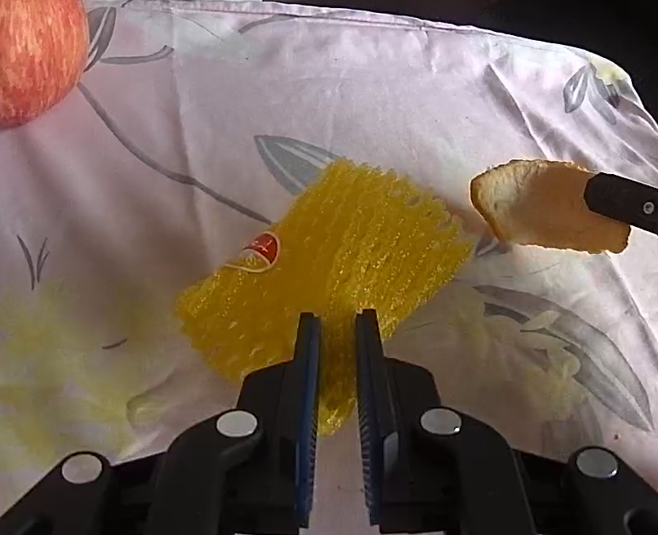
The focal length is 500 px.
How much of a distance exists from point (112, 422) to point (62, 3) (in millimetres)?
176

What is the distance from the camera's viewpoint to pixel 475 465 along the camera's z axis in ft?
0.231

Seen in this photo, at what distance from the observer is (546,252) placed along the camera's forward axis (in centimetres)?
23.5

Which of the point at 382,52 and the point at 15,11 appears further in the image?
the point at 382,52

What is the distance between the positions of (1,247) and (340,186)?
134 mm

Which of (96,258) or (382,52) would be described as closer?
(96,258)

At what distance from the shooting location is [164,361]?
0.162 m

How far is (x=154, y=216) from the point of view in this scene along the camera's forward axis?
19.4 centimetres

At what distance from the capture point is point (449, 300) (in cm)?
20.5

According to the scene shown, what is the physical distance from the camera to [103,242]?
18.2 cm

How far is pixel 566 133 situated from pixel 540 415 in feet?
0.654

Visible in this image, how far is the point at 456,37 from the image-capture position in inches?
12.13

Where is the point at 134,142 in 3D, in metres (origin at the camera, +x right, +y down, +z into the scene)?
(-0.090, -0.056, 0.215)

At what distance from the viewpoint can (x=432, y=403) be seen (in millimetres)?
90

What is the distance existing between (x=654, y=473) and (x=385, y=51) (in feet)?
0.914

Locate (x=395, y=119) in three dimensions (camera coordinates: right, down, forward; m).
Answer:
(0.036, -0.080, 0.264)

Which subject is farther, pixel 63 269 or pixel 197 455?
pixel 63 269

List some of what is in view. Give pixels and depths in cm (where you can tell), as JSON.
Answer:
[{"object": "floral pink tablecloth", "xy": [17, 260], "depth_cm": 16.6}, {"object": "yellow foam fruit net", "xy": [335, 260]}, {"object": "red apple", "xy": [9, 44], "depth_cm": 16.3}]
